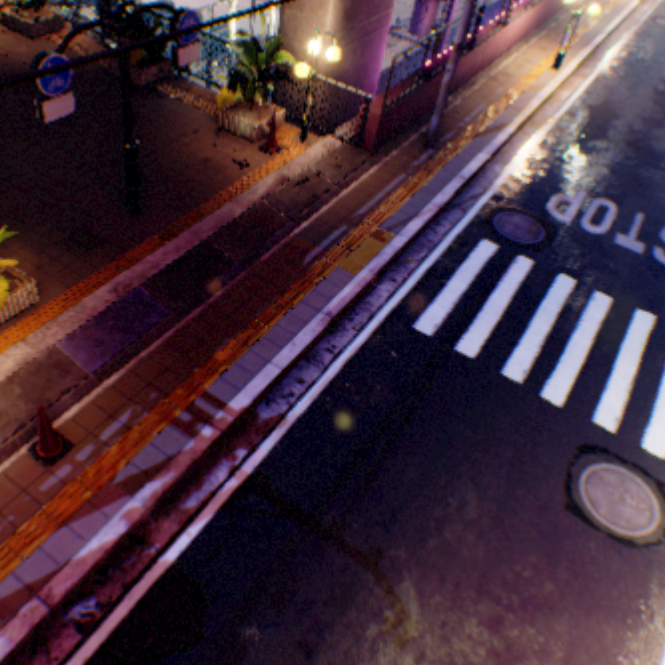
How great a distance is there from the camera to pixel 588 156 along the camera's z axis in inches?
622

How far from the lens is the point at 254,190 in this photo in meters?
11.9

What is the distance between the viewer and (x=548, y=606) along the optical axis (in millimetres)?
7726

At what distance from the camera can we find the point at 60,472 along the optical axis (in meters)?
7.62

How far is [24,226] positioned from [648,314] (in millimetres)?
10964

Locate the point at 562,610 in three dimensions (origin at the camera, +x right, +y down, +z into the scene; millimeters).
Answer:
(2616, 3162, 7721)

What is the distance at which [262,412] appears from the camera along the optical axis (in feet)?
29.3

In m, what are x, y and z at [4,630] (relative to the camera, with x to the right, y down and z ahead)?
(-3.27, 2.93, 6.38)

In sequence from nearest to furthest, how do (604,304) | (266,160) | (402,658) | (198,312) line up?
(402,658), (198,312), (604,304), (266,160)

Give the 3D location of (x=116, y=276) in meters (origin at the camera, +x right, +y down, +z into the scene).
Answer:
(-3.37, -0.89, 9.72)

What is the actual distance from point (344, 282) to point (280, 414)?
2.86 meters

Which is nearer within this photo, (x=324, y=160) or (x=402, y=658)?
(x=402, y=658)

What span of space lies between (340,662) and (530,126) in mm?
13899

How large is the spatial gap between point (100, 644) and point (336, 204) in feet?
27.7

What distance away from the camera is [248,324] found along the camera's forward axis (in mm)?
9784

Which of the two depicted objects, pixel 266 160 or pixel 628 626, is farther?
pixel 266 160

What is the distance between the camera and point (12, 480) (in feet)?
24.4

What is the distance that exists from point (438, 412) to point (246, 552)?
3.46 m

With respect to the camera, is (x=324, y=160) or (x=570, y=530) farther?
(x=324, y=160)

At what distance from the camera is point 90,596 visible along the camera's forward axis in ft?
22.7

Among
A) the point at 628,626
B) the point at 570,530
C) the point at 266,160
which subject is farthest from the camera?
the point at 266,160

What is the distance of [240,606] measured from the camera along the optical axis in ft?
23.4

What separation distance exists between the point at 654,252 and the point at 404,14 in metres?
30.8
